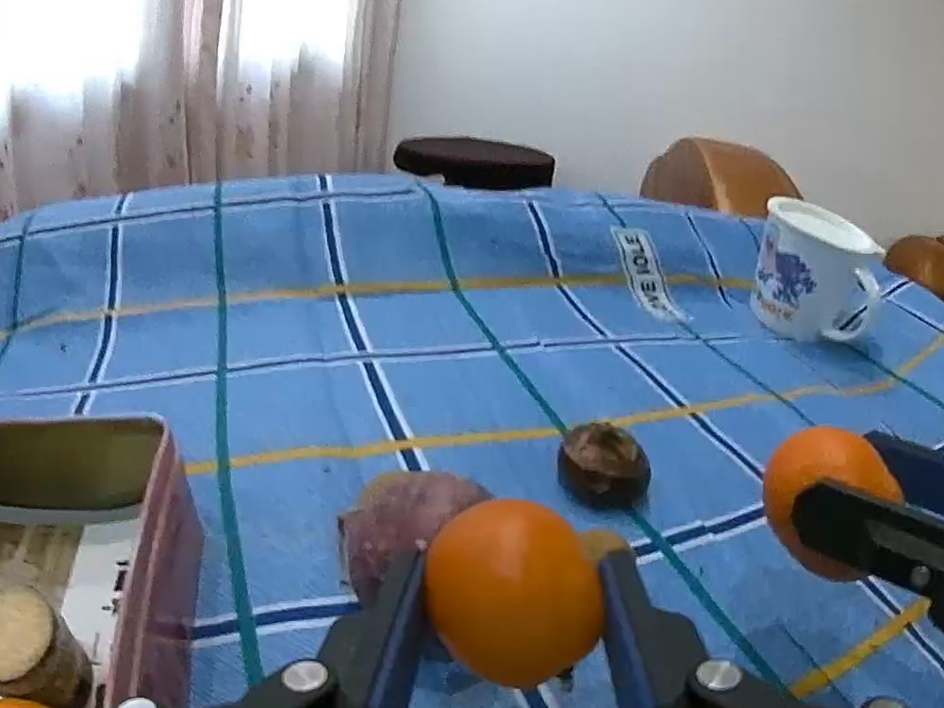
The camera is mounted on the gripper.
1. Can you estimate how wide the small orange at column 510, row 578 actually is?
3.3 cm
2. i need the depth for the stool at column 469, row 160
188.4 cm
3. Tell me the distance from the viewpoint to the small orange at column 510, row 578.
10.3 cm
